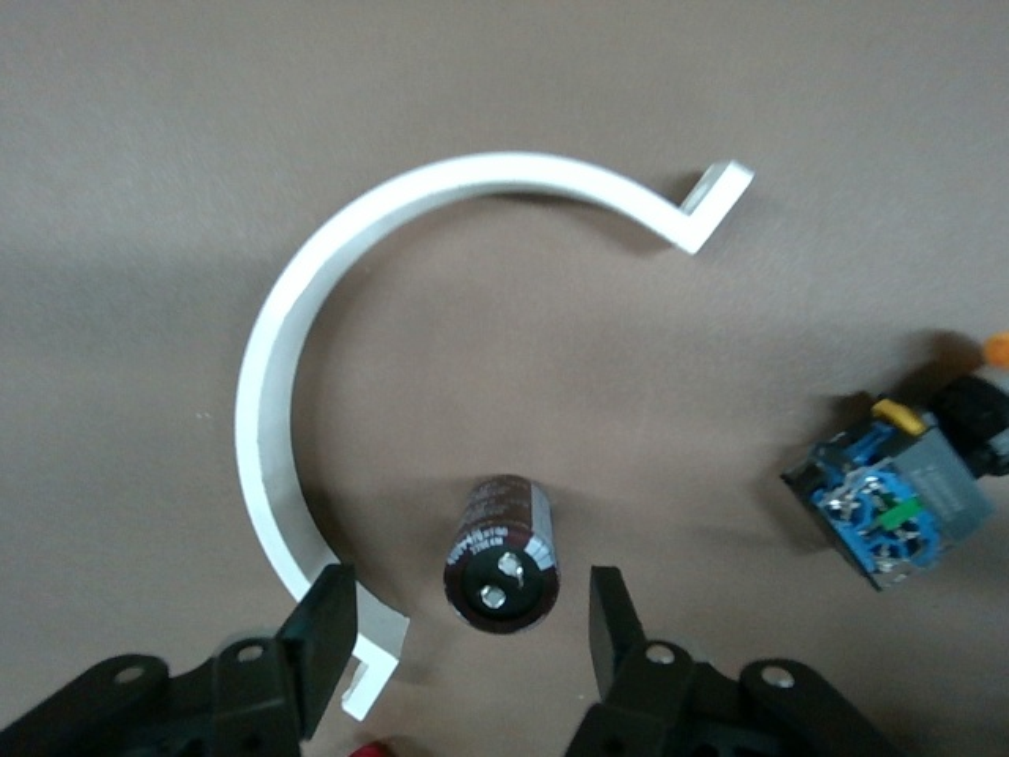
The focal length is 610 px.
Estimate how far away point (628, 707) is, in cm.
9.4
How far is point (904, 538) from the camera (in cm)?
17.1
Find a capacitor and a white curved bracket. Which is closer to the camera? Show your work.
Capacitor: at (502, 582), depth ~ 15.8 cm
White curved bracket: at (295, 548), depth ~ 18.3 cm
Comparison: 15.8 < 18.3
Closer to the camera: capacitor
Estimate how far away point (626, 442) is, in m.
0.198
